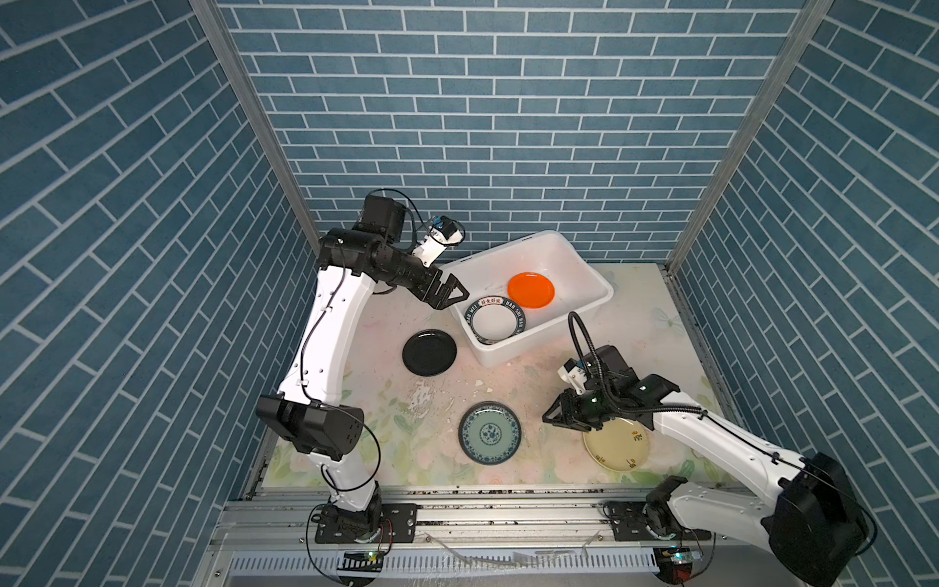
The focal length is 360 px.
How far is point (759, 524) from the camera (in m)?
0.477
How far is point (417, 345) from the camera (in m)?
1.018
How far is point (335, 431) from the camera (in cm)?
45.6
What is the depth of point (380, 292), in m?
0.619
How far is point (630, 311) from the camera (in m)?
1.132
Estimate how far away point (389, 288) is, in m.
0.629
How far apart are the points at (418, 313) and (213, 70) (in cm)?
72.8
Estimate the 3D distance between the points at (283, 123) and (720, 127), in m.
1.101
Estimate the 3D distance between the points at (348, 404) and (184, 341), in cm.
38.2
